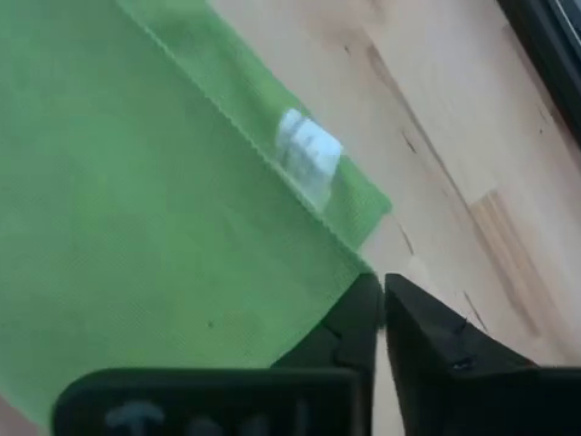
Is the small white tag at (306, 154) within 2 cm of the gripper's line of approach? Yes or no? no
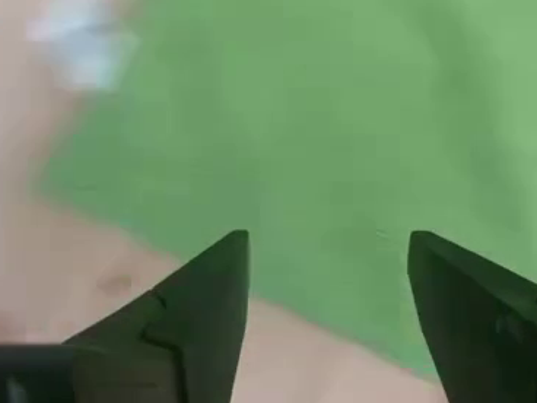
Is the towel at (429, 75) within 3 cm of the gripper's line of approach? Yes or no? no
